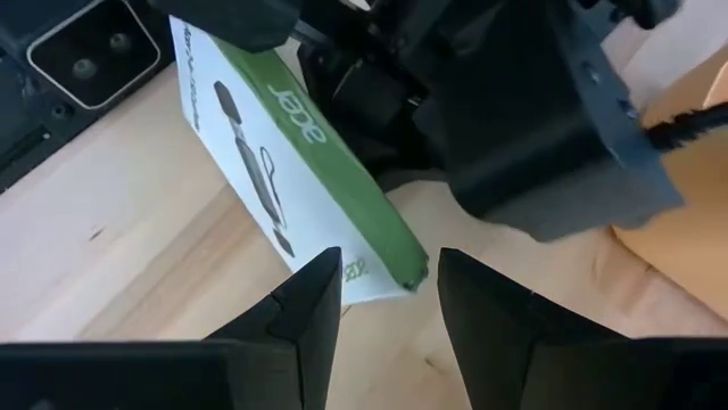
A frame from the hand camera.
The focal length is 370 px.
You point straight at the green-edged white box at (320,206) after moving two centimetres to the left and two centimetres up.
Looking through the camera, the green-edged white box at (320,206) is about eleven centimetres away.
